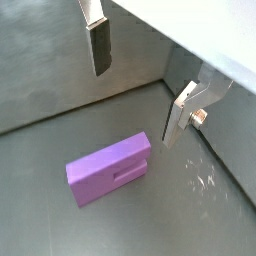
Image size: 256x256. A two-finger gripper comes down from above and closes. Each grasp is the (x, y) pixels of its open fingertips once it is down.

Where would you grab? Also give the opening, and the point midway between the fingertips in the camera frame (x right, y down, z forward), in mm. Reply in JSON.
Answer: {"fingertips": [[114, 142], [132, 197]], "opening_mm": 67, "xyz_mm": [-3, 39, 210]}

